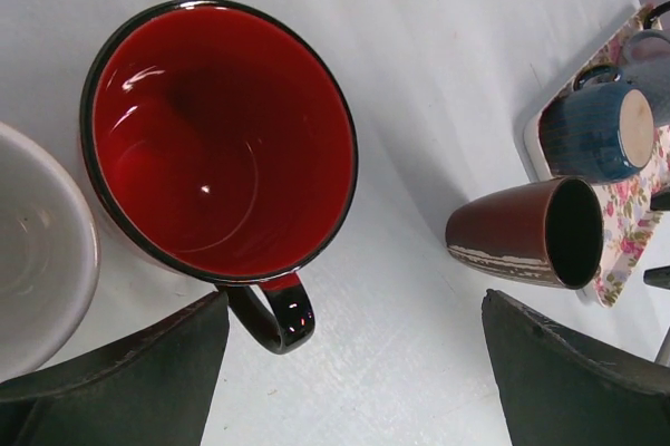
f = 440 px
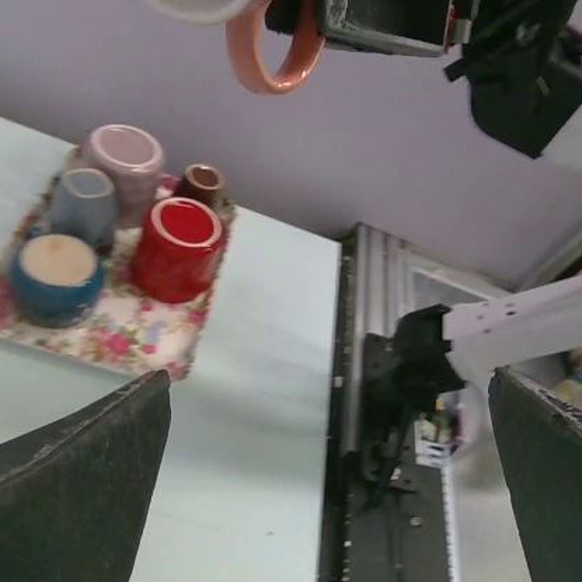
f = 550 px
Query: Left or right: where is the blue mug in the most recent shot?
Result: Left.
